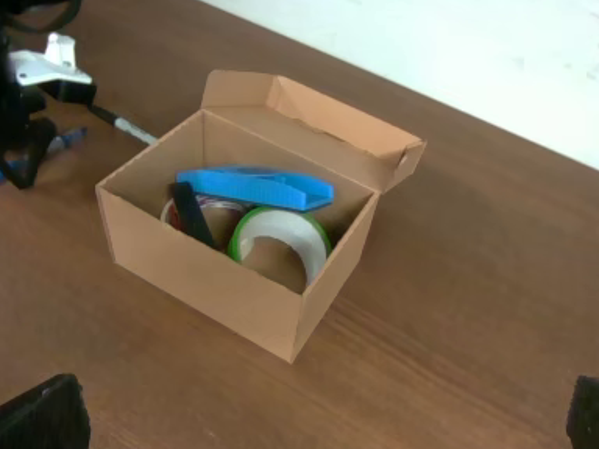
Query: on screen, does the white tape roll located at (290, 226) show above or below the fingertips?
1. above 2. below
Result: 1.
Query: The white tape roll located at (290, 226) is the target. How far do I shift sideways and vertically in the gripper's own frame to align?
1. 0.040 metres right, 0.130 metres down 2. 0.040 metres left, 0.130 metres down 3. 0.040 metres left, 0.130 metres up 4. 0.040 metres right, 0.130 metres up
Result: 2.
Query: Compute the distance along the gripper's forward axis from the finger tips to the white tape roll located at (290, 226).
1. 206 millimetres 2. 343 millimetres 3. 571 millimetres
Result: 2.
